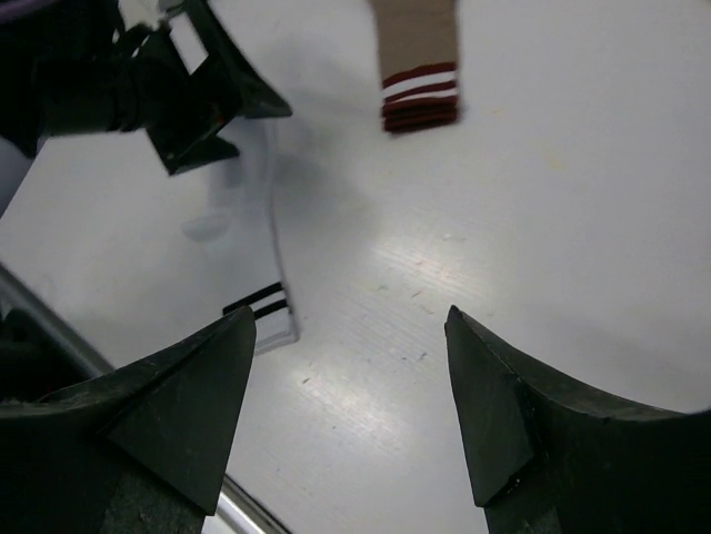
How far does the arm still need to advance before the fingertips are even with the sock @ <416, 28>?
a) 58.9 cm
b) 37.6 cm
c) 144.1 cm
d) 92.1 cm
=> b
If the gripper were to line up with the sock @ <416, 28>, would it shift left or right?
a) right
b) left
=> a
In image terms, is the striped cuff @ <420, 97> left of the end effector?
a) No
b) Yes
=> a
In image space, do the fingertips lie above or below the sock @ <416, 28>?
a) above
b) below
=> b
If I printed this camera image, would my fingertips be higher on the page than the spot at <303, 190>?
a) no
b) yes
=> a
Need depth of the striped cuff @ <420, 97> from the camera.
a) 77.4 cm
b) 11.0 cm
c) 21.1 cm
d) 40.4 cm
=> d
